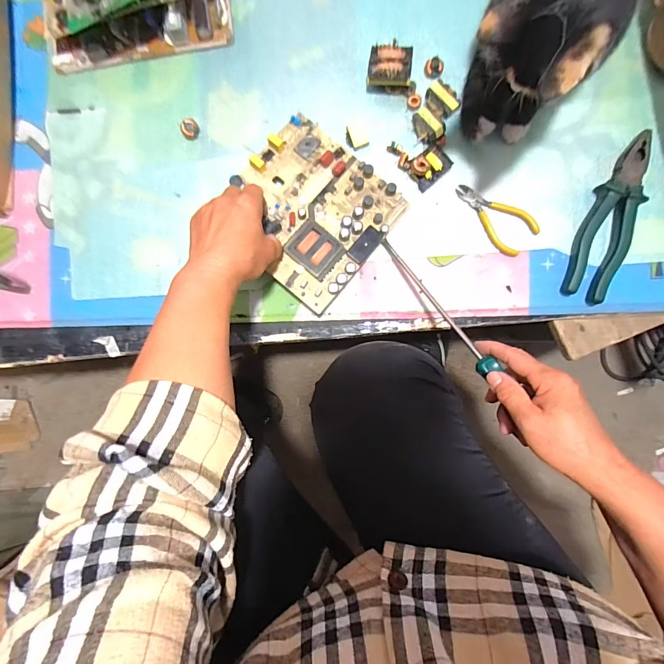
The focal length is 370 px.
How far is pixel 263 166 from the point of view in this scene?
0.438 meters

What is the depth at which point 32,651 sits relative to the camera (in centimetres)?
15.9

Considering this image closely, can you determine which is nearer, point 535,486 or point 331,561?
point 331,561

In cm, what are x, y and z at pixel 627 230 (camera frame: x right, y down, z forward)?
(33.9, -11.6, 42.2)

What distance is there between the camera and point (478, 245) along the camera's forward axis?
452mm

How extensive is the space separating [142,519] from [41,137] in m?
0.540

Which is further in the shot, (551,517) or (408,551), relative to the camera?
(551,517)

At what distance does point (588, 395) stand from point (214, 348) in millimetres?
762

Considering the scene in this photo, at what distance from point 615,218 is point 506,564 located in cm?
40.3

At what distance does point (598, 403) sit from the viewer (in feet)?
2.407

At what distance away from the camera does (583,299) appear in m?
0.441

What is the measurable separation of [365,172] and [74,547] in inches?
17.30

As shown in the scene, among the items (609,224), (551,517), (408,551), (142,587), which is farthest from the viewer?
(551,517)

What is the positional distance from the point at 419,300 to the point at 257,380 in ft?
1.286

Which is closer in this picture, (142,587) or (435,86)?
(142,587)

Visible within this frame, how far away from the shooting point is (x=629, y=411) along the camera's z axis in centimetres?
72.0

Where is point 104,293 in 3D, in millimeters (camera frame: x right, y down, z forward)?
(-299, -51, 484)

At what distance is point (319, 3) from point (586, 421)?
1.825 feet

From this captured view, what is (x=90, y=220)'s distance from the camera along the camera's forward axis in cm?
48.7

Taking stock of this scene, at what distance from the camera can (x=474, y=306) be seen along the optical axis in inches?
17.96

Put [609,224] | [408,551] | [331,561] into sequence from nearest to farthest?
[408,551] < [331,561] < [609,224]

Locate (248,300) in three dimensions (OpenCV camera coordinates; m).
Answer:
(-0.109, -0.041, 0.478)

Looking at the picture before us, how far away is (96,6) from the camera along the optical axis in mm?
415
